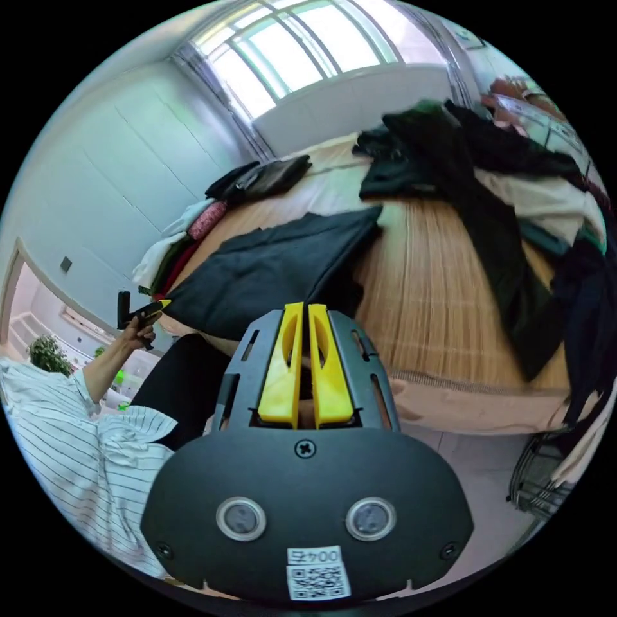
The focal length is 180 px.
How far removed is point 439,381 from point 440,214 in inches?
12.76

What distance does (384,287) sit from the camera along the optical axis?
0.253 m

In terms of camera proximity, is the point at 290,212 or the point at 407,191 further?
the point at 290,212

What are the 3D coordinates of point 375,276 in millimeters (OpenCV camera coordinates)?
(103, -59, 272)

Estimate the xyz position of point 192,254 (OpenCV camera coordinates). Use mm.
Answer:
(-670, -336, 865)

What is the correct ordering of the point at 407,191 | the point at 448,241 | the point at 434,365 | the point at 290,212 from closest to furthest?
the point at 434,365, the point at 448,241, the point at 407,191, the point at 290,212

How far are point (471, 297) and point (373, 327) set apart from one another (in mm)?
145

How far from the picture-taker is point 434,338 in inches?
7.25

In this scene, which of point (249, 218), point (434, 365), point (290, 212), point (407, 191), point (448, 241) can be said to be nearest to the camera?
point (434, 365)

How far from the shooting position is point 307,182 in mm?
647

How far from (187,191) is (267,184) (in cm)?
143.9

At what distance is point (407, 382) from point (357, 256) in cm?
22.8

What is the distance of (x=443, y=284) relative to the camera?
0.211 meters

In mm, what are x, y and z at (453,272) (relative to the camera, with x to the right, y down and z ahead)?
(211, -60, 210)

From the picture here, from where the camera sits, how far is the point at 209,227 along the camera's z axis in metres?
0.919

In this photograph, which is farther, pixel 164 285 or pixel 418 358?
pixel 164 285

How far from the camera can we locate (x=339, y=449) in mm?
44

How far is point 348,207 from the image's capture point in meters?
0.415

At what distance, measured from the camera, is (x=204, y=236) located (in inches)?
36.35

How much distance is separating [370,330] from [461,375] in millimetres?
126

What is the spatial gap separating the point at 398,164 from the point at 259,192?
64.7 centimetres

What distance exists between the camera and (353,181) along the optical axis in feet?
1.593

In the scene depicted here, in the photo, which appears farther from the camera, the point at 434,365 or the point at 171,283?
the point at 171,283
